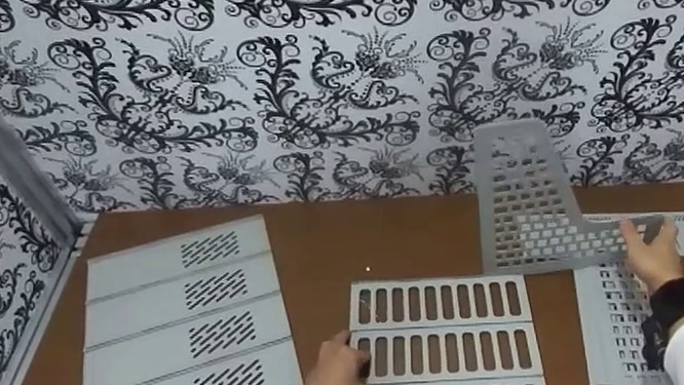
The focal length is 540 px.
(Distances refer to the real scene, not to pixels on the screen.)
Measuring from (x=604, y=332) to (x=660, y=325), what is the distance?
0.440ft

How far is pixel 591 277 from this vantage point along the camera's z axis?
0.74 metres

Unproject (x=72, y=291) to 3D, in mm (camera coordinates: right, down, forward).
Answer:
(-394, 150, 860)

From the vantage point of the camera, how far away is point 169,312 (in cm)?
80.2

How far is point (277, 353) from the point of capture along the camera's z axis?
0.73 metres

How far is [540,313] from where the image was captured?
2.342 ft

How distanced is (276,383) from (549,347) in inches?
14.33

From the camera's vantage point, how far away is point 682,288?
53.8 centimetres

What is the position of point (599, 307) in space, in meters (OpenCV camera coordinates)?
(0.360, 0.160, 0.699)

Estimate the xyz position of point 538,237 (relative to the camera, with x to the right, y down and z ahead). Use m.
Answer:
(0.272, 0.062, 0.712)

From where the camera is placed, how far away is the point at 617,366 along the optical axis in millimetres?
634

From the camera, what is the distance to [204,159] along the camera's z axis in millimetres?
870

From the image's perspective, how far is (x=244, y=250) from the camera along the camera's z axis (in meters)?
0.87

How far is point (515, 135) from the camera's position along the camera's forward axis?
609mm
